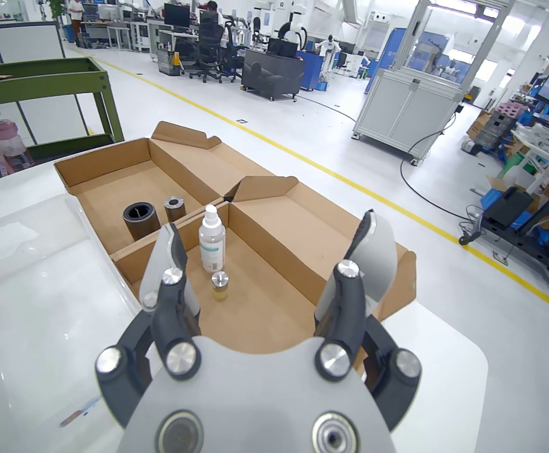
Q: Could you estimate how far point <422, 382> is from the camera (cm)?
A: 28.9 cm.
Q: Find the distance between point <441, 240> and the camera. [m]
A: 1.521 m.
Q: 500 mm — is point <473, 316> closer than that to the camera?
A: Nope.
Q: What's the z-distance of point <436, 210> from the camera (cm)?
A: 182.2 cm.
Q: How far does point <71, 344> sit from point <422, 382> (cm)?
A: 51.7 cm.
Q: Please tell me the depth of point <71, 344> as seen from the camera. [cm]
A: 26.4 cm.
